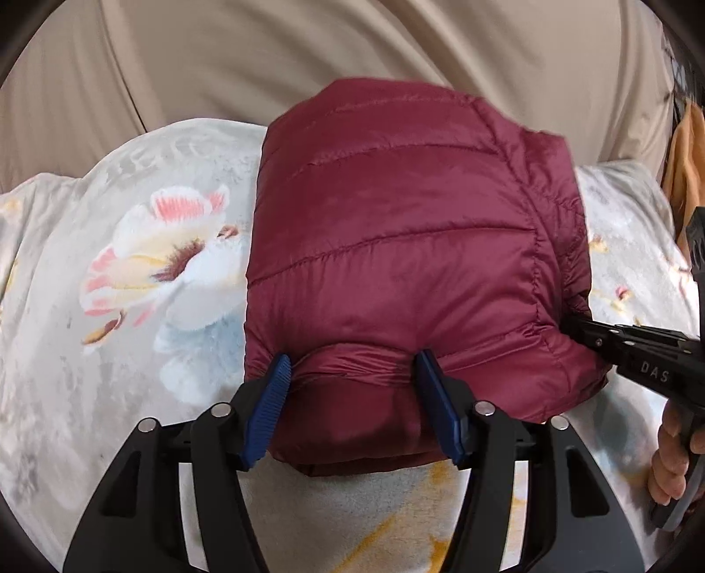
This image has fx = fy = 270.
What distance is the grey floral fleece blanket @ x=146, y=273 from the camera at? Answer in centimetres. 20.4
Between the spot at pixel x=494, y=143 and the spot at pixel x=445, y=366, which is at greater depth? spot at pixel x=494, y=143
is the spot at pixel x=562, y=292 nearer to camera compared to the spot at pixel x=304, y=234 no
